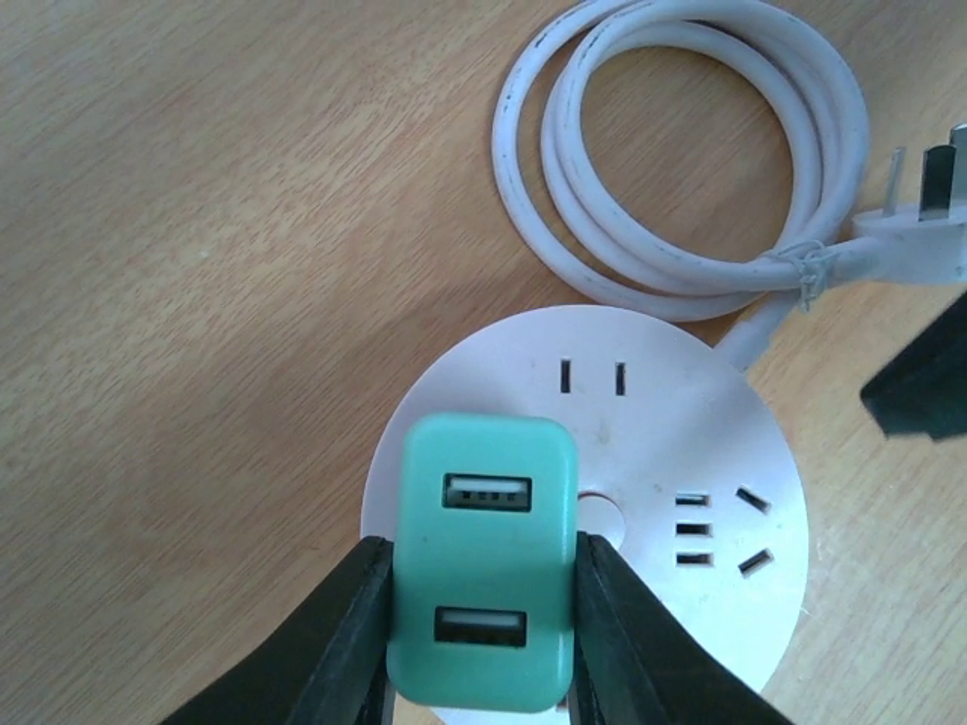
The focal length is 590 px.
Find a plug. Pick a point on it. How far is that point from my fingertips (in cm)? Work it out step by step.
Where the fingertips would meet: at (482, 567), depth ≈ 9.5 cm
Plug: at (481, 641), depth ≈ 8.0 cm
Forward = object depth - fingertip depth = 8.0 - 9.5 = -1.5 cm
Right of the fingertips ≈ 0.0 cm
Down from the fingertips ≈ 0.4 cm
Straight-line distance = sqrt(forward^2 + right^2 + down^2) = sqrt((-1.5)^2 + 0.0^2 + 0.4^2) = 1.6 cm
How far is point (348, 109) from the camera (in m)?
0.171
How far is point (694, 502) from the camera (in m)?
0.131
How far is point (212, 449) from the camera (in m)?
0.151
